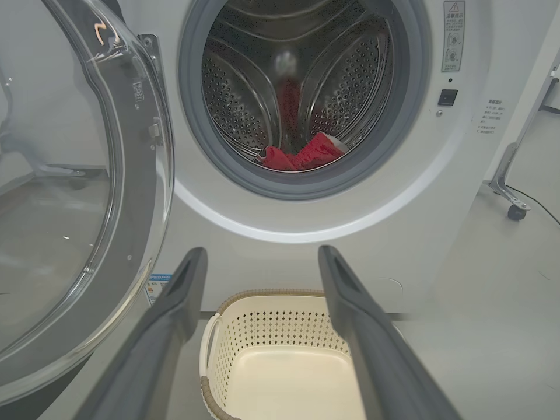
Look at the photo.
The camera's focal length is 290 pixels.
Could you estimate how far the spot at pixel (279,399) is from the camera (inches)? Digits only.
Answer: 17.9
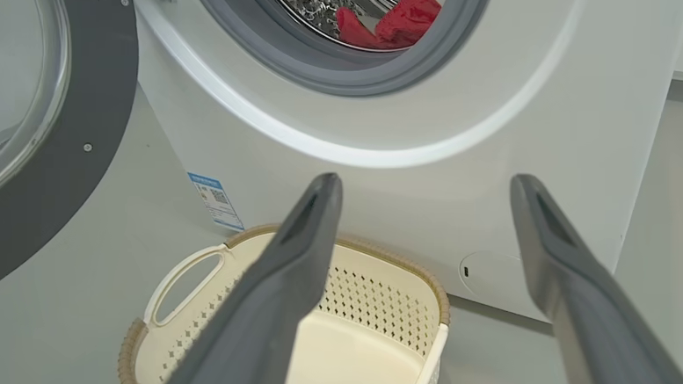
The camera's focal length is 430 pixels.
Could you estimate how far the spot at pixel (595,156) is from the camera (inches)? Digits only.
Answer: 12.8
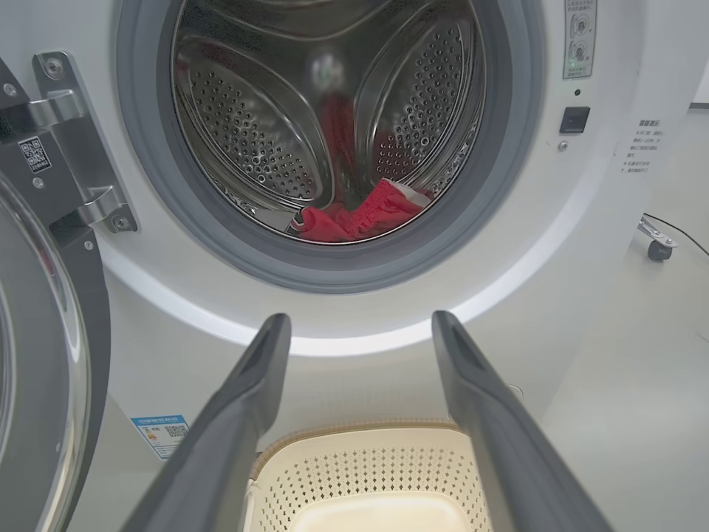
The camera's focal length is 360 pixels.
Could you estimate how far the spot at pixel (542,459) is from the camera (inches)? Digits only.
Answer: 2.5
